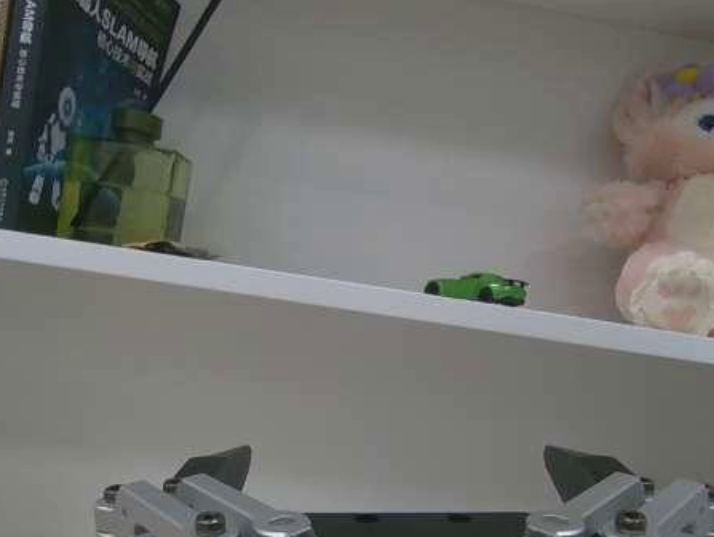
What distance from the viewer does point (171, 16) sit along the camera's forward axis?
2.099 feet

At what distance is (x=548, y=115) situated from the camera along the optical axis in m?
0.67

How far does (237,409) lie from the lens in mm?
643

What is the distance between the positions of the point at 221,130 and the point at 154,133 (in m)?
0.12

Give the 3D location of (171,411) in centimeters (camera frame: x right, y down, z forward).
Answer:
(-19.0, 14.7, 63.9)

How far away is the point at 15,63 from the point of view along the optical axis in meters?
0.46

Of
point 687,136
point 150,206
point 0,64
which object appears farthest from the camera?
point 687,136

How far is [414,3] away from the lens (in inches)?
26.21

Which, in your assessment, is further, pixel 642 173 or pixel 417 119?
pixel 417 119

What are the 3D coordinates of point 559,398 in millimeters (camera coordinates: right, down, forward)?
(216, 139, 660)

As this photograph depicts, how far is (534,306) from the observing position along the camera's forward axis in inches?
26.09

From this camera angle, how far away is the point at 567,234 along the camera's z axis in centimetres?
66.7

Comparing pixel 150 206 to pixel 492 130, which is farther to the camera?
pixel 492 130

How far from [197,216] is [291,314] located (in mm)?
137

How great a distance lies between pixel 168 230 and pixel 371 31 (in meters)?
0.30

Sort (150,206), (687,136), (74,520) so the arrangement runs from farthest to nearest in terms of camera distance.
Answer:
(74,520), (687,136), (150,206)

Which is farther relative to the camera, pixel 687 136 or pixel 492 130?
pixel 492 130

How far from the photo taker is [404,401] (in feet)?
2.14

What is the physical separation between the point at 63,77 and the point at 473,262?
40.9cm

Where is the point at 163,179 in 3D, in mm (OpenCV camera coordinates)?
(-157, -71, 518)

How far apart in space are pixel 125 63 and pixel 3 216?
20.2 centimetres

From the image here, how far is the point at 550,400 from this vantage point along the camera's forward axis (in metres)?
0.66

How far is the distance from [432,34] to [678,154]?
0.887 ft
